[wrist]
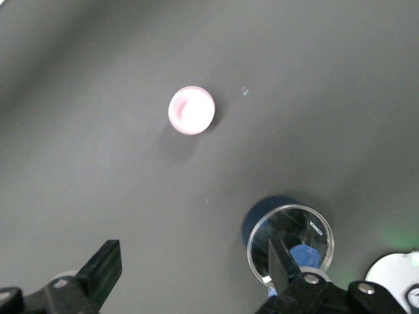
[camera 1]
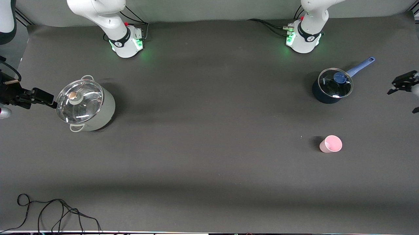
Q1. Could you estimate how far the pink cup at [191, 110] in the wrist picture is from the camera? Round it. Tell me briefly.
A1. Close to 47 cm.

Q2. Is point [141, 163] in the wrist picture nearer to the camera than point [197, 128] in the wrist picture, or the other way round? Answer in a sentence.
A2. Point [197, 128] in the wrist picture is closest.

